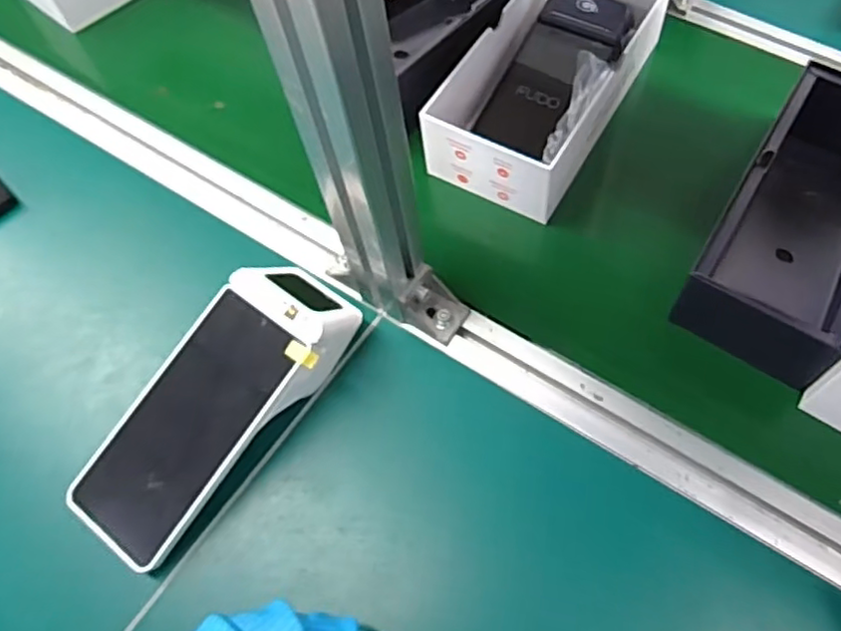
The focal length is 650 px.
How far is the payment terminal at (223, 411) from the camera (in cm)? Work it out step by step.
Edges: (312, 279), (107, 546)
Actual size ≈ 22.3 cm
Size in the image = √((312 - 107)² + (546 - 279)²) = 337 px
Distance from the camera = focal length × actual size / size in the image = 650 × 22.3 / 337 = 43.0 cm
